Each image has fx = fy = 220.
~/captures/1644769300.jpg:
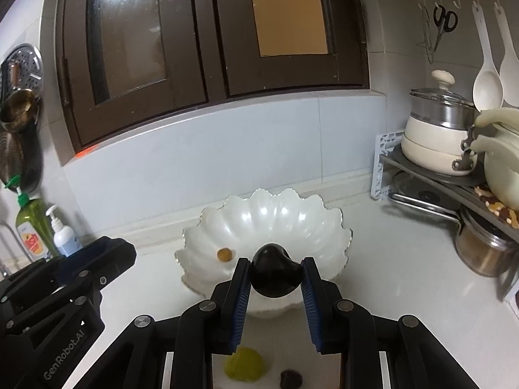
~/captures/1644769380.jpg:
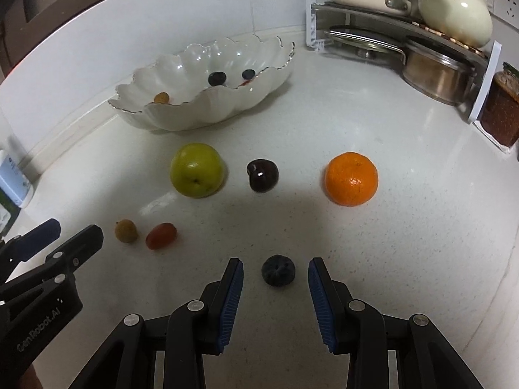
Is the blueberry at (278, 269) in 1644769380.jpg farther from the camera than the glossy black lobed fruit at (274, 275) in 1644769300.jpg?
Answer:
yep
